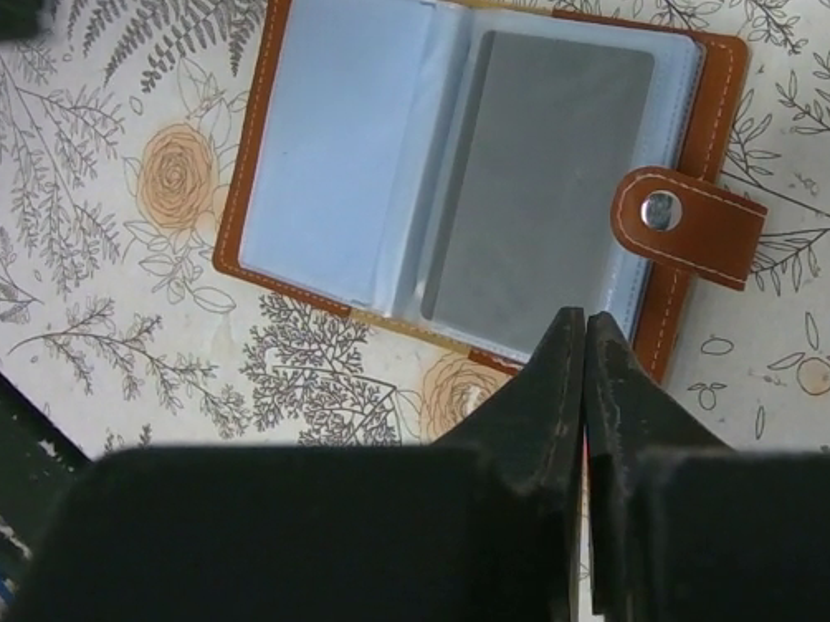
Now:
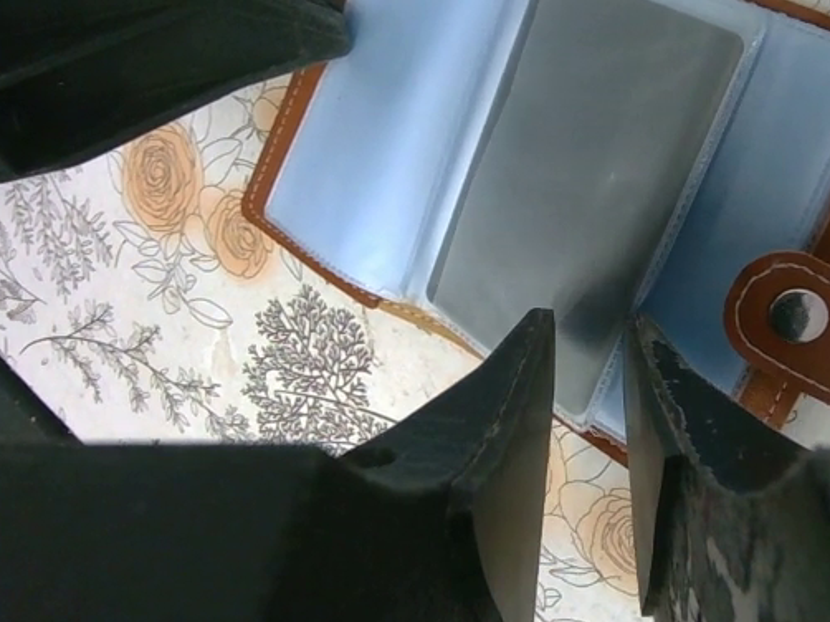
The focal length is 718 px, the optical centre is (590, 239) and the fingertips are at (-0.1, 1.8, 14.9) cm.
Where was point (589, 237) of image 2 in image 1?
[564, 225]
